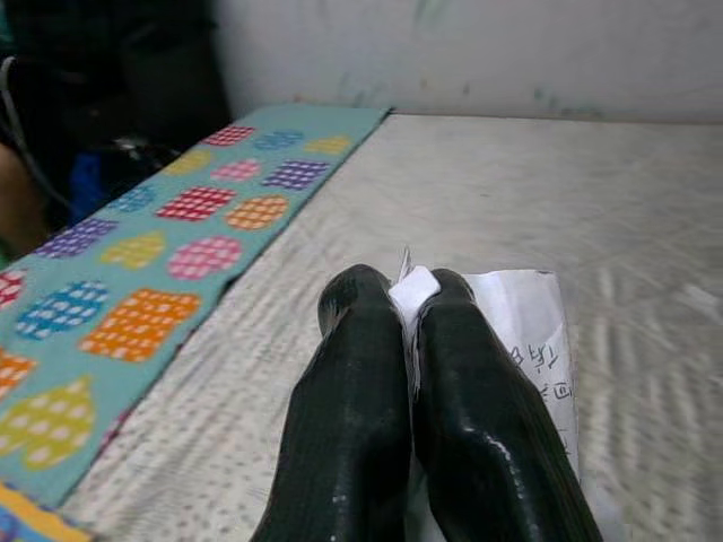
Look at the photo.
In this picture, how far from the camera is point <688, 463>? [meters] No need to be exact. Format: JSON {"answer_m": 0.44}
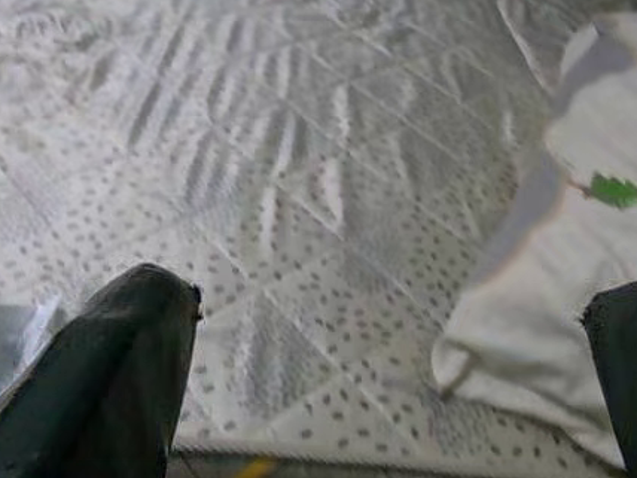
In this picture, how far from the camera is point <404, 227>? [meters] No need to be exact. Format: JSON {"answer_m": 0.59}
